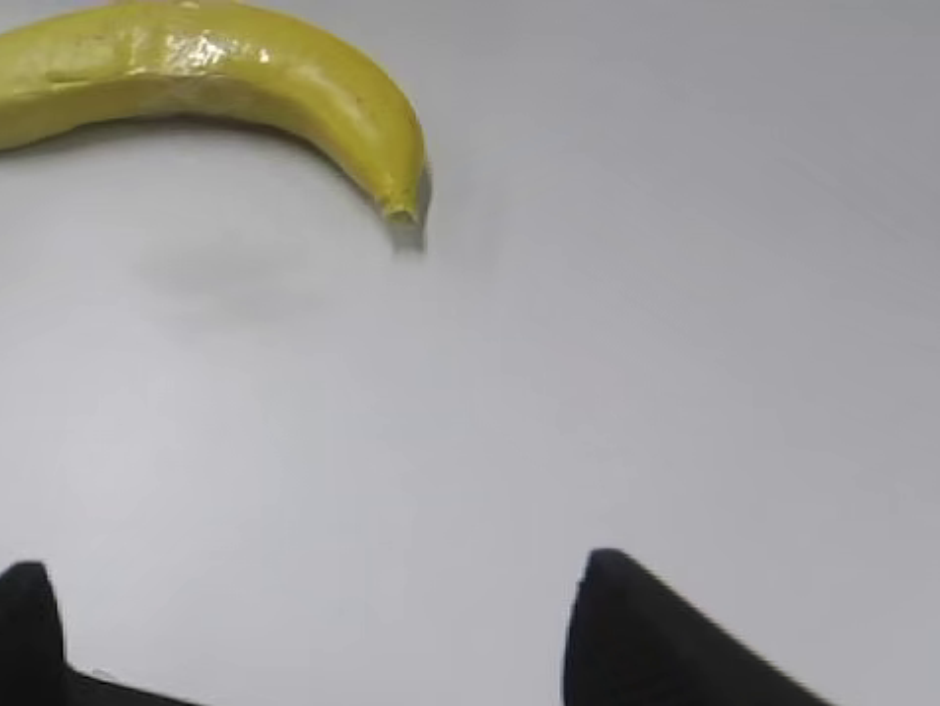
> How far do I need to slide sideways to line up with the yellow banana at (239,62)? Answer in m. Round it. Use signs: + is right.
-0.02
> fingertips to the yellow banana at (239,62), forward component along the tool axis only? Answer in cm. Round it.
23
